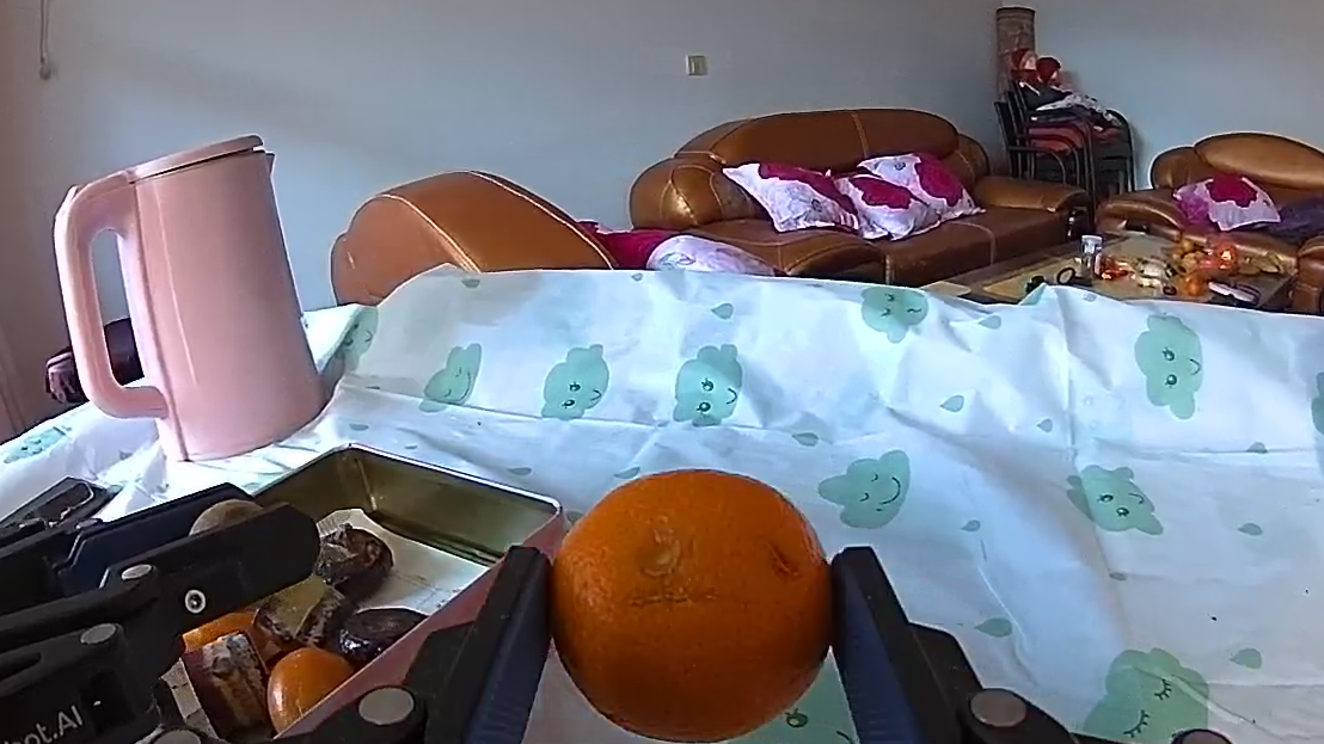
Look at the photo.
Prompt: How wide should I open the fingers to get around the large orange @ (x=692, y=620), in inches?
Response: 1.7 inches

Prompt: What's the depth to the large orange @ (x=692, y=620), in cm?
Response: 10.0 centimetres

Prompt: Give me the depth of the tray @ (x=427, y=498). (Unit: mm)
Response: 326 millimetres

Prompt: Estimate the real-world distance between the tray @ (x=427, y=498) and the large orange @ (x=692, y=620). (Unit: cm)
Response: 25.7 centimetres

